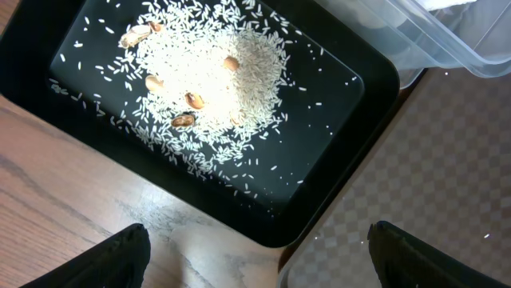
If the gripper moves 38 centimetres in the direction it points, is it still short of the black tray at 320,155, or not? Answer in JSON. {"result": false}
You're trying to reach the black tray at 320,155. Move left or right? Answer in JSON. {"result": "right"}
